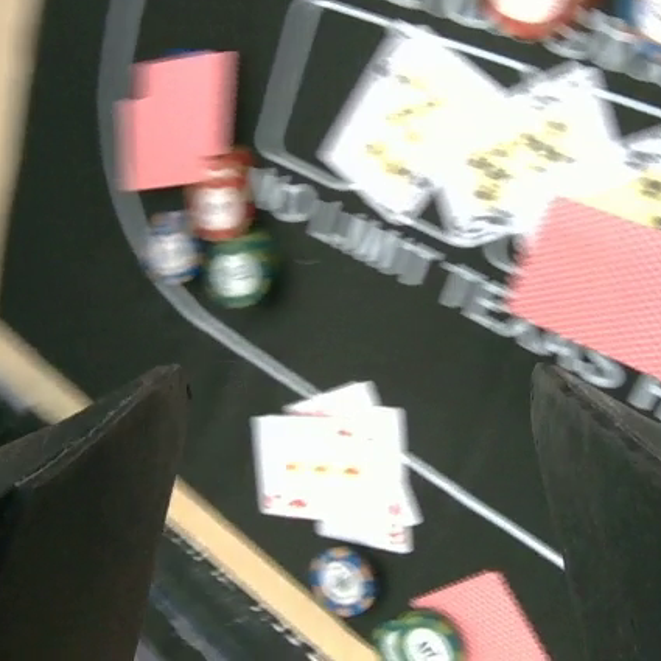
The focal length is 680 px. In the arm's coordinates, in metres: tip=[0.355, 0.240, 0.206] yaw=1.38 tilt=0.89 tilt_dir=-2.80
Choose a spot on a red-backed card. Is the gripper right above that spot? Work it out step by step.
Red-backed card: pixel (621, 286)
Where the gripper would land: (583, 321)
Gap right in the image ~ 0.017 m
Gap up in the image ~ 0.017 m
Image right, in the arm's axes = (cos(yaw), sin(yaw)) = (cos(1.38), sin(1.38)) = (0.190, 0.982)
Image up, in the arm's axes = (-sin(yaw), cos(yaw)) = (-0.982, 0.190)
Move = gap right * image right + gap up * image up = 0.017 * (0.190, 0.982) + 0.017 * (-0.982, 0.190) = (-0.013, 0.020) m
New position = tip + move = (0.355, 0.240) + (-0.013, 0.020) = (0.342, 0.260) m
Length of the move = sqrt((-0.013)**2 + 0.020**2) = 0.024 m
Lined up (within 0.02 m)? 0.024 >= 0.02, so no
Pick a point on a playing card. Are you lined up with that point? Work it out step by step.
Playing card: pixel (423, 92)
Where the gripper would land: (583, 321)
Gap right in the image ~ -0.084 m
Gap up in the image ~ 0.115 m
Image right, in the arm's axes = (cos(yaw), sin(yaw)) = (cos(1.38), sin(1.38)) = (0.190, 0.982)
Image up, in the arm's axes = (-sin(yaw), cos(yaw)) = (-0.982, 0.190)
Move = gap right * image right + gap up * image up = -0.084 * (0.190, 0.982) + 0.115 * (-0.982, 0.190) = (-0.129, -0.061) m
New position = tip + move = (0.355, 0.240) + (-0.129, -0.061) = (0.226, 0.179) m
Length of the move = sqrt((-0.129)**2 + (-0.061)**2) = 0.143 m
Lined up (within 0.02 m)? 0.143 >= 0.02, so no
